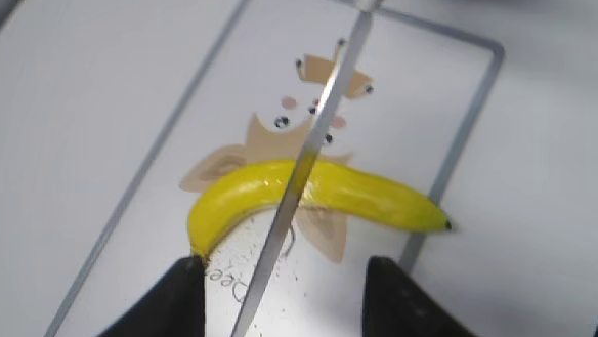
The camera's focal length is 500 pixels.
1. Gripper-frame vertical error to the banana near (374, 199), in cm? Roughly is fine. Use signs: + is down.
8
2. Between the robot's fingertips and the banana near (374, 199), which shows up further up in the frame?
the banana near (374, 199)
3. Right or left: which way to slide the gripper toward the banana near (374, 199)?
right
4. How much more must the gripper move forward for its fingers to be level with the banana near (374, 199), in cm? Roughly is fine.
22
